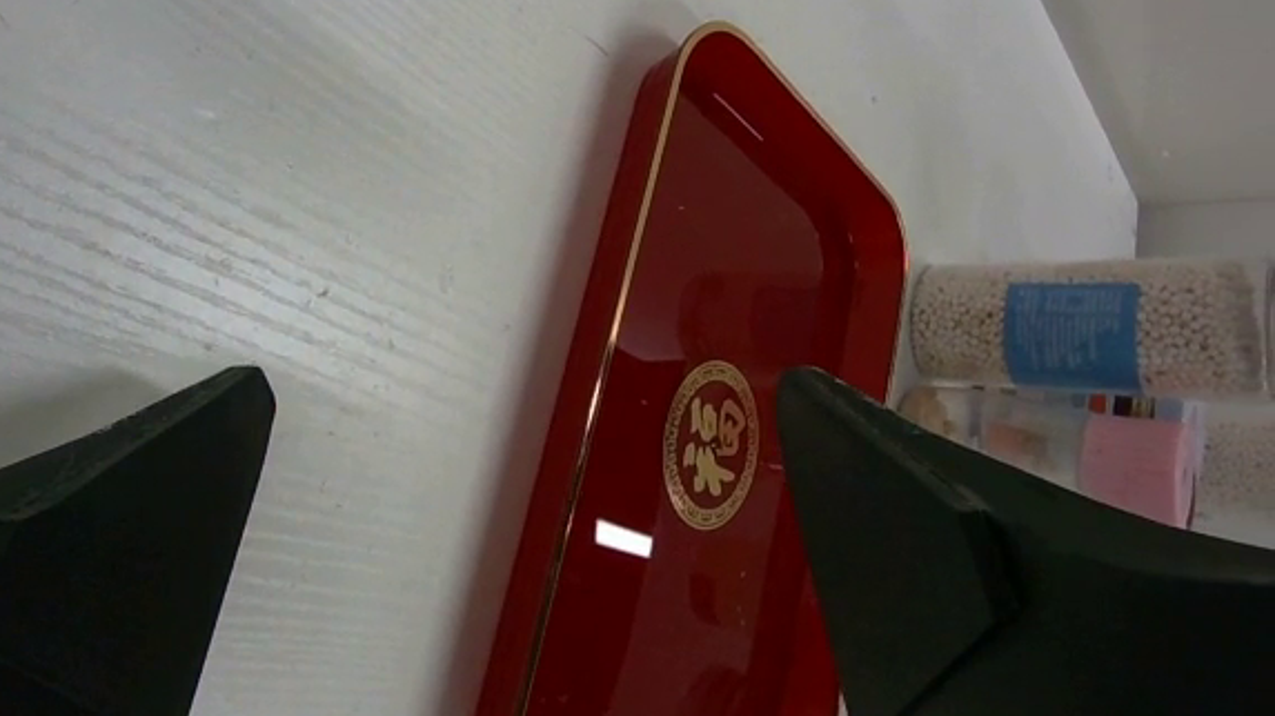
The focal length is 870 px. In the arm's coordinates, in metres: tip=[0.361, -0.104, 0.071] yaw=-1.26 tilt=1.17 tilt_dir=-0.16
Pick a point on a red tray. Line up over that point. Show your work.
Red tray: pixel (659, 677)
Spot straight below the gripper: (333, 381)
Gap right in the image ≈ 0.118 m
Gap up in the image ≈ -0.095 m
Image right, in the arm's axes = (cos(yaw), sin(yaw)) = (cos(-1.26), sin(-1.26)) = (0.306, -0.952)
Image up, in the arm's axes = (-sin(yaw), cos(yaw)) = (0.952, 0.306)
Move = gap right · image right + gap up · image up = 0.118 · (0.306, -0.952) + (-0.095) · (0.952, 0.306) = (-0.054, -0.141) m
Goal = tip + move = (0.361, -0.104) + (-0.054, -0.141) = (0.307, -0.245) m
Length of the move = √((-0.054)² + (-0.141)²) = 0.151 m
Lined up already (within 0.02 m)? 0.151 ≥ 0.02, so no
